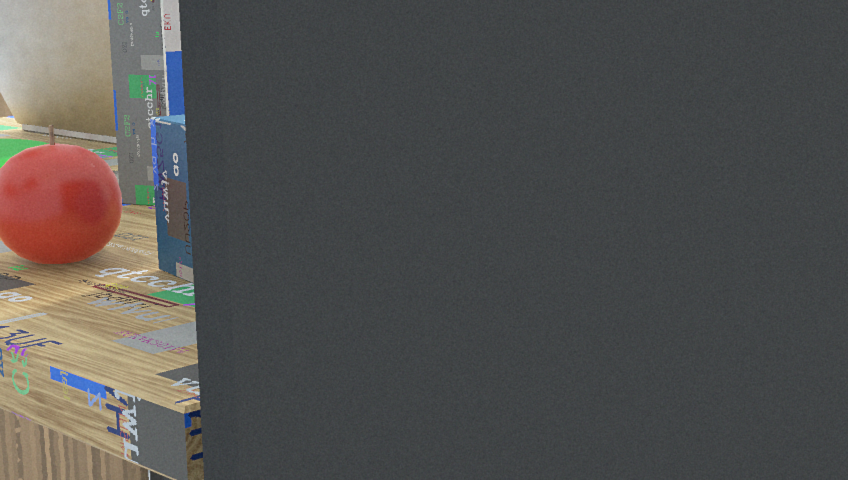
Checking: how far is pixel x=105, y=206 from pixel x=113, y=153 (metres)? Answer in JSON.
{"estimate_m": 0.436}

What's the camera's distance to pixel x=362, y=87 (metres)? Answer in JSON.
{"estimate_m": 0.500}

How far away from the viewer does pixel x=105, y=206 sit (metres)? Answer in JSON.
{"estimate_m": 0.745}

how far is it pixel x=74, y=372 to pixel x=82, y=104
(in metres) Answer in JSON.
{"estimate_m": 0.684}

Between pixel x=113, y=153 and pixel x=74, y=372, which is nearer the lens? Answer in JSON.
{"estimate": "pixel x=74, y=372"}

